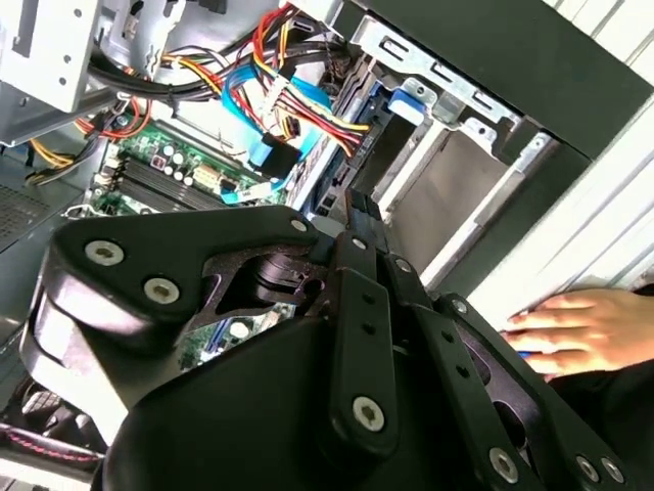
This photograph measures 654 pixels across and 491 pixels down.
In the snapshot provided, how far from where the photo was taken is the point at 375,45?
6.48 inches

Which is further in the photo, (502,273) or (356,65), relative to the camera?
(502,273)

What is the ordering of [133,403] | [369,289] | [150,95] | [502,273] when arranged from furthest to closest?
[502,273] > [150,95] > [369,289] > [133,403]

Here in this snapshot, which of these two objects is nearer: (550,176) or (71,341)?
(71,341)

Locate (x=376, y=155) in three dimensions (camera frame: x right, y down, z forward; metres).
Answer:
(0.025, -0.044, 0.202)

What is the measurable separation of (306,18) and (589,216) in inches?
12.72

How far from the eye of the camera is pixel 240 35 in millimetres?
311

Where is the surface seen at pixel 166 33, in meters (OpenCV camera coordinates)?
(-0.103, -0.136, 0.259)

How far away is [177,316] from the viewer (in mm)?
69

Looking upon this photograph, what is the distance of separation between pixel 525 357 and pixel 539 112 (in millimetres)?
328

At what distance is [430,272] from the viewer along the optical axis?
219 millimetres

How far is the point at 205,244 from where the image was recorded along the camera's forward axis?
8.7 centimetres

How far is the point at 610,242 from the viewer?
0.401 metres

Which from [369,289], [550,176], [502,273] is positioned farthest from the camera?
[502,273]

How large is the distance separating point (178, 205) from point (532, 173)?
0.287 metres

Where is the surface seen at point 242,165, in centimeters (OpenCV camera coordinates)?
(-7.3, -6.9, 35.5)

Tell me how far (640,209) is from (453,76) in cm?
32.8

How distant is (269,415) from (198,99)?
27.4 centimetres

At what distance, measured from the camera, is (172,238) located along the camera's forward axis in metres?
0.084

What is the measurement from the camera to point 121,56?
26.6 centimetres

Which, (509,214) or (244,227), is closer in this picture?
(244,227)

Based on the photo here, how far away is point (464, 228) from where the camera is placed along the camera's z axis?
0.206m

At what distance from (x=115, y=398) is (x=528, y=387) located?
0.298 ft
